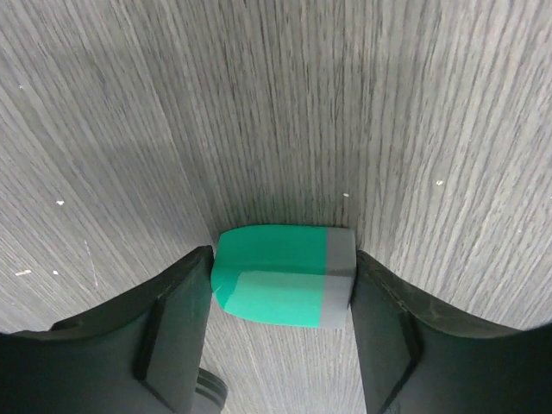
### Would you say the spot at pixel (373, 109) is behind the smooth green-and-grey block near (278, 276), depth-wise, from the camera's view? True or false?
false

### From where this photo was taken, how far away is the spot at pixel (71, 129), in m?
0.118

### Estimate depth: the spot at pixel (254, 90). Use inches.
4.0

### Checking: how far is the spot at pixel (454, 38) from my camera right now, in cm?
8.7

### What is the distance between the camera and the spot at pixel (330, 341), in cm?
20.9

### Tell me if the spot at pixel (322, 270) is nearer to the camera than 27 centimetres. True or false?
true

